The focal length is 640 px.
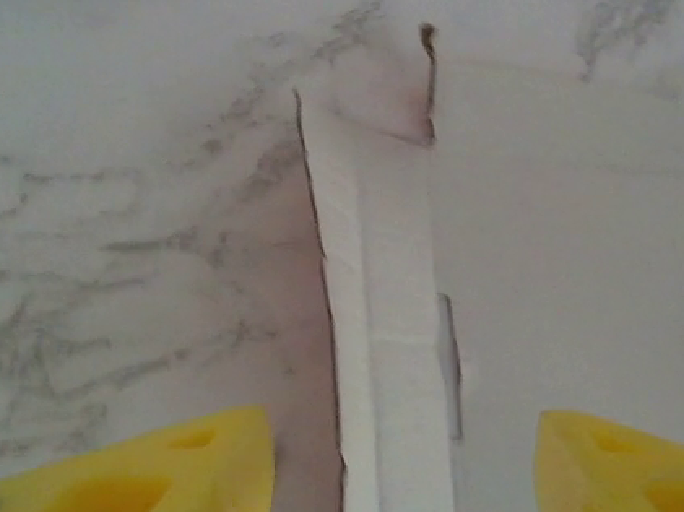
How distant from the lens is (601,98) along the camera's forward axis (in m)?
0.218

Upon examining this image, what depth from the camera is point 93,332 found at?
14.8 centimetres

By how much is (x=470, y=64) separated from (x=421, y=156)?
0.132ft

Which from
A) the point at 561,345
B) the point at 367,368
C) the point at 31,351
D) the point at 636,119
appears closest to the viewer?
the point at 31,351

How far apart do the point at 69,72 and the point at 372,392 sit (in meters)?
0.110

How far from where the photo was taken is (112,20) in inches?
6.64

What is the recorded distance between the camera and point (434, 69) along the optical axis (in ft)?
0.649

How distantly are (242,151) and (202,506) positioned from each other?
0.116m

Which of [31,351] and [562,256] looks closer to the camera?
[31,351]

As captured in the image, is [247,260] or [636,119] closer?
[247,260]

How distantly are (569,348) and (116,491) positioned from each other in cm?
14.7

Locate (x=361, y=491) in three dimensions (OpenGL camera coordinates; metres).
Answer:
(0.005, -0.058, -0.158)

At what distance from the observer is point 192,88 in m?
0.171

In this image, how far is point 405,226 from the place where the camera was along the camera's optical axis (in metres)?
0.180

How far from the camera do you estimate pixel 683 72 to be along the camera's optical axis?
0.237 metres

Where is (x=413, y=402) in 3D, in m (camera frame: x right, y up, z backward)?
(0.019, -0.039, -0.168)

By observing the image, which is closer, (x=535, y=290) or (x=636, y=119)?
(x=535, y=290)

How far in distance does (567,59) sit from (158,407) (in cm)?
17.4

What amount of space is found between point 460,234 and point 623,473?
12.1cm

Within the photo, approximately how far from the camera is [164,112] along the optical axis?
0.547 ft

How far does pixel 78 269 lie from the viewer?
0.151m

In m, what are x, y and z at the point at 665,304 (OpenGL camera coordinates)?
(0.108, -0.016, -0.204)

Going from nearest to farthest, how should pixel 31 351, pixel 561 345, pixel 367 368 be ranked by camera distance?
pixel 31 351, pixel 367 368, pixel 561 345
